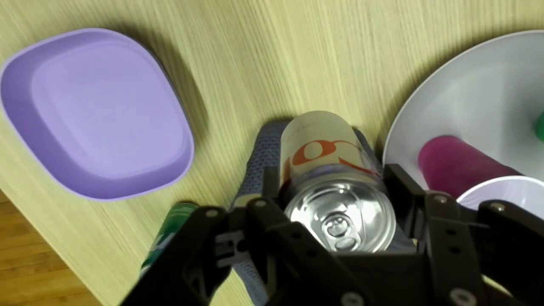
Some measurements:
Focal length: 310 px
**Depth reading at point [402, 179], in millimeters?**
146

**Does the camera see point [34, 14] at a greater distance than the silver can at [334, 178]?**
Yes

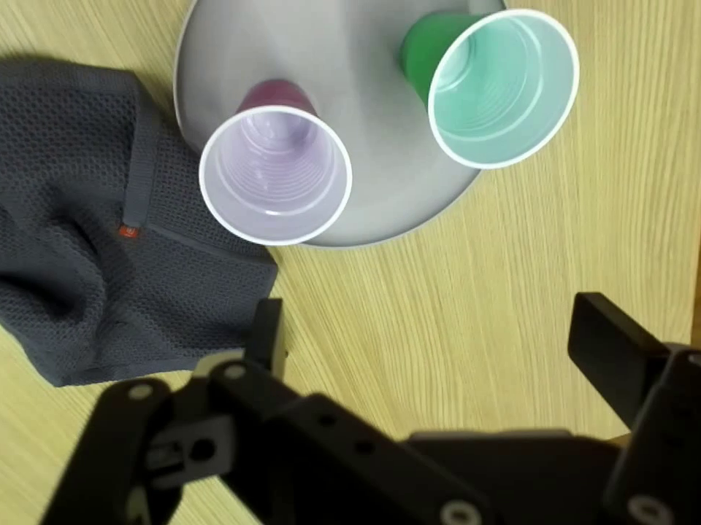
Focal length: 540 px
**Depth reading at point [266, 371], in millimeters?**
124

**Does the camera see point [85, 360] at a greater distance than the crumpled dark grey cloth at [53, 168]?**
Yes

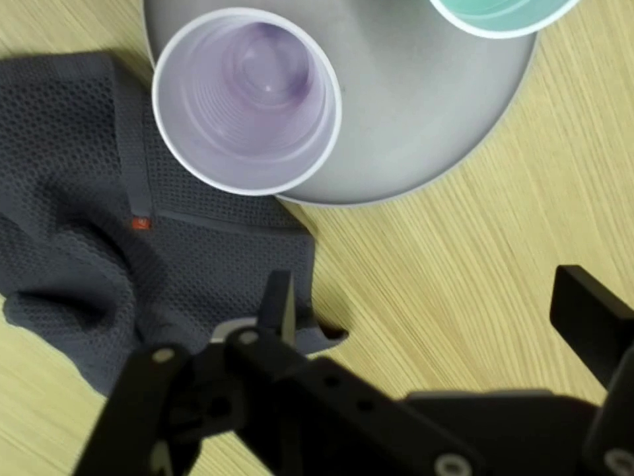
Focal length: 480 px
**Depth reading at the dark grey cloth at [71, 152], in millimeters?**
330

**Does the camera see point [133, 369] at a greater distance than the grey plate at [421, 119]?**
No

